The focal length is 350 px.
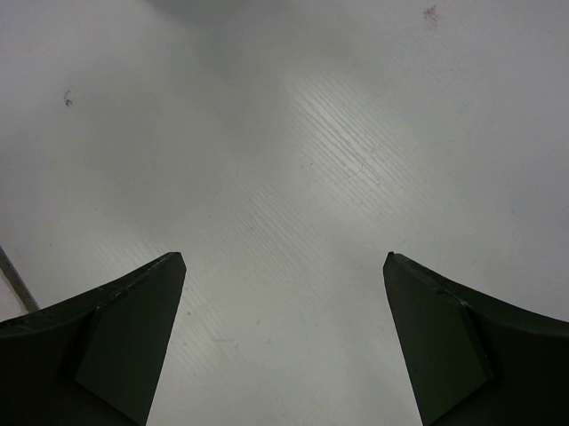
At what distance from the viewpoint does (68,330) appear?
2.85 inches

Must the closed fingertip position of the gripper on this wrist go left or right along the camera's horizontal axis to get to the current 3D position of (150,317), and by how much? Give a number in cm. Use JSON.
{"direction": "left", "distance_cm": 4.3}

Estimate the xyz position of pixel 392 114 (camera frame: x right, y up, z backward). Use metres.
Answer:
(0.094, 0.082, -0.294)

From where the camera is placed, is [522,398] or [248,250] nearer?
[522,398]

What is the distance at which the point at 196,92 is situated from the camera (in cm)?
32.8

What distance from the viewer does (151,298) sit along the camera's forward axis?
115 millimetres

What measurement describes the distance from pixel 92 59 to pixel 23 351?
0.374 meters

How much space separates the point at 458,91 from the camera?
0.948ft

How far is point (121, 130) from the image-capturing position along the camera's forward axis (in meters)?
0.333

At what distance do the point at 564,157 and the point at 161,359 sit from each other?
0.312 metres

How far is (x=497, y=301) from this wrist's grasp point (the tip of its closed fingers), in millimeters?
82

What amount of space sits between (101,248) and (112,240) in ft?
0.041

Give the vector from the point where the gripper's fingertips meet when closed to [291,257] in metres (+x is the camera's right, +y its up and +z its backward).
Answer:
(0.008, -0.017, -0.137)

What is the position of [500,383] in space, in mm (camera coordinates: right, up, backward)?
(42, -33, -67)

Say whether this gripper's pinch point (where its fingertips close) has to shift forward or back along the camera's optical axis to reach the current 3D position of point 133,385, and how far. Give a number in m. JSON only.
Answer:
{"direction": "back", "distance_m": 0.047}

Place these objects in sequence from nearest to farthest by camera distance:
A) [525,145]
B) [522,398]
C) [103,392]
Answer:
1. [522,398]
2. [103,392]
3. [525,145]

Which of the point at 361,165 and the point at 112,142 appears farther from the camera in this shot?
the point at 112,142

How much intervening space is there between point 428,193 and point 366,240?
6.3 cm

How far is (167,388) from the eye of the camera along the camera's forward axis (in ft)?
0.928

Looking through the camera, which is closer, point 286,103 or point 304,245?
point 304,245

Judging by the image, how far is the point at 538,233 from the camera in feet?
0.854

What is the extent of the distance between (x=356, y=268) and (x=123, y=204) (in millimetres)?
215

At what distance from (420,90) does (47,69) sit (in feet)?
1.215

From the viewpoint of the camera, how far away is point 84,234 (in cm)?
32.0

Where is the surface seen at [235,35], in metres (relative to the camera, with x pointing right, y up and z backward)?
(-0.044, 0.168, -0.332)

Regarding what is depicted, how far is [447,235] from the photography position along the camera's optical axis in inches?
10.64

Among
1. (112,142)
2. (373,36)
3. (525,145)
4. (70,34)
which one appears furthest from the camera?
(70,34)
